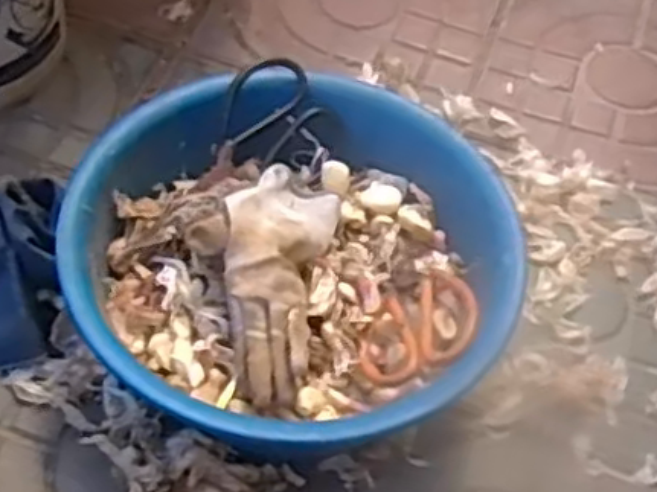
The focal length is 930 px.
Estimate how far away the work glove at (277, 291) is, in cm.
70.1
